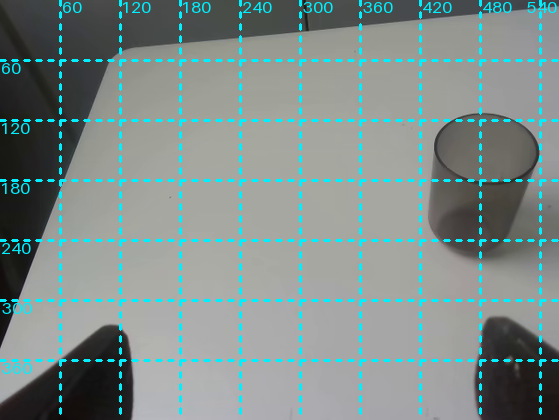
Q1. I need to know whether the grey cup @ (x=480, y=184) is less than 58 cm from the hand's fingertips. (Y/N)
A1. Y.

